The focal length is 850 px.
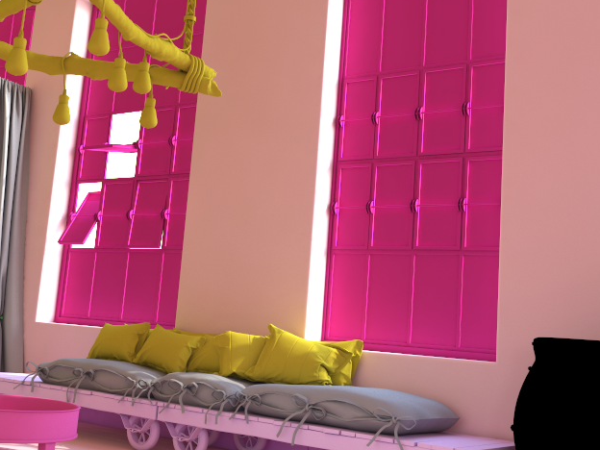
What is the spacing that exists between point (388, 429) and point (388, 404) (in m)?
0.12

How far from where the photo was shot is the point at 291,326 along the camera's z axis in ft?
18.1

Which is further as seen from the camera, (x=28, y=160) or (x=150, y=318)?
(x=28, y=160)

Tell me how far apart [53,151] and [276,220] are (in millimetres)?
2435

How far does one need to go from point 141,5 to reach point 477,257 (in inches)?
145

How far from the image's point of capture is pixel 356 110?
5756 millimetres

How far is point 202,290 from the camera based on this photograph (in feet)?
19.5

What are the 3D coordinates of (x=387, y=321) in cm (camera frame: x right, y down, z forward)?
(54, 60, 540)

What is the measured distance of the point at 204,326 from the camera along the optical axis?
589cm

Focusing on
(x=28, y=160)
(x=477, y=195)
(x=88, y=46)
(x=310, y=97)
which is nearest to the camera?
(x=88, y=46)

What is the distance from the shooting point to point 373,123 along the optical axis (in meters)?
5.66

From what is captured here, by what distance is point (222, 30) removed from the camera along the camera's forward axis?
6236 millimetres

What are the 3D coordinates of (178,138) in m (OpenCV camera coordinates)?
(-0.95, -0.67, 6.60)

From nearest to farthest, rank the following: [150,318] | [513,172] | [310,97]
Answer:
[513,172], [310,97], [150,318]

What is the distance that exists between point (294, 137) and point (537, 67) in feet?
5.36

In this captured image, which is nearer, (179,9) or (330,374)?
(330,374)

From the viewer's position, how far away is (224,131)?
6072 millimetres

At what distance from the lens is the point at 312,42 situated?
18.9 ft

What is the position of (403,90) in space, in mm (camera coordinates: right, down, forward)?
(669, -874, 5588)

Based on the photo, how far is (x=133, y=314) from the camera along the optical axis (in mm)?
6568

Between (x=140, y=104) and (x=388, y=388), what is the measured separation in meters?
3.22

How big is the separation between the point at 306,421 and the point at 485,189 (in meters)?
1.76

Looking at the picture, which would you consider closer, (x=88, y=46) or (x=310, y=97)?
(x=88, y=46)
